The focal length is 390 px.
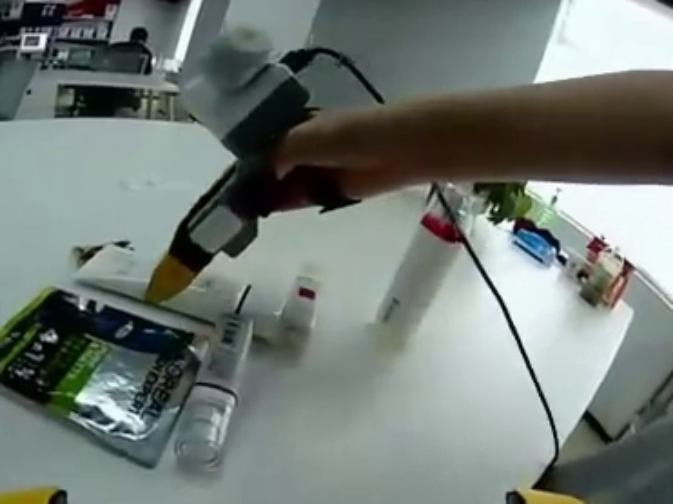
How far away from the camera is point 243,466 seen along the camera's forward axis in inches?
7.86

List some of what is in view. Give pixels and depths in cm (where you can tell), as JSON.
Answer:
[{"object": "red cap", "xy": [441, 223], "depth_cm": 34.0}, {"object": "sachet", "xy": [86, 372], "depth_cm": 20.6}, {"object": "small white container", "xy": [298, 309], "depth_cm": 32.4}, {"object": "small clear bottle", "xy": [209, 416]}, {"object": "tube", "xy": [214, 292], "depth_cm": 30.1}]

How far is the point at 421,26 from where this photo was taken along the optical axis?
2763 millimetres

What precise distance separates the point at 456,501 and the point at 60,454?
0.269m

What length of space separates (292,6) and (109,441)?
10.500ft

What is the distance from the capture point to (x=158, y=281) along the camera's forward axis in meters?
0.257

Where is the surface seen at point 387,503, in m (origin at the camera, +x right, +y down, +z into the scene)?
(0.038, 0.161, 0.210)

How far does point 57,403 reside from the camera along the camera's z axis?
175mm

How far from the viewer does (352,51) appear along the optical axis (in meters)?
3.249

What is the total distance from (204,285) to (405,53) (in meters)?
3.176

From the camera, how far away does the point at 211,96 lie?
0.220 m

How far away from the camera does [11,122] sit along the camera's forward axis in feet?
2.289

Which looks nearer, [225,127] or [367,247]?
[225,127]

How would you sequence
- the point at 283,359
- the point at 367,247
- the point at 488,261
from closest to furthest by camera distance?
the point at 283,359, the point at 367,247, the point at 488,261

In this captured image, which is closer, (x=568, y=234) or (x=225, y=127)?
(x=225, y=127)

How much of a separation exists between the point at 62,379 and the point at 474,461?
12.63 inches

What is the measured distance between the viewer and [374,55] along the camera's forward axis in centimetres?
309.2

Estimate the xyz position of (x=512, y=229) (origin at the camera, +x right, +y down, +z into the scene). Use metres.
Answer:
(0.666, -0.109, 1.348)
